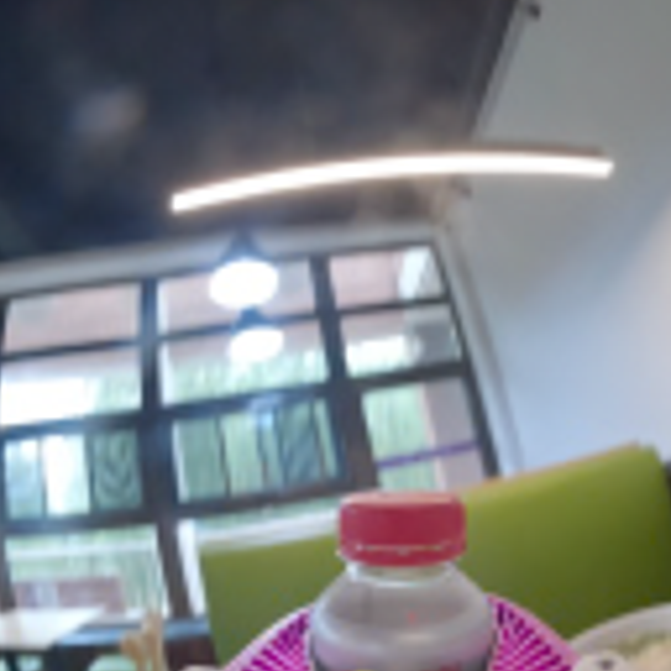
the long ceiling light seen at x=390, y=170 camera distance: 1.1 m
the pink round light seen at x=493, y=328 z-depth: No pink round light in view
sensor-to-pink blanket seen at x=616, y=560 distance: No pink blanket in view
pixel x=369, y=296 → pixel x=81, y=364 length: 2.1 m
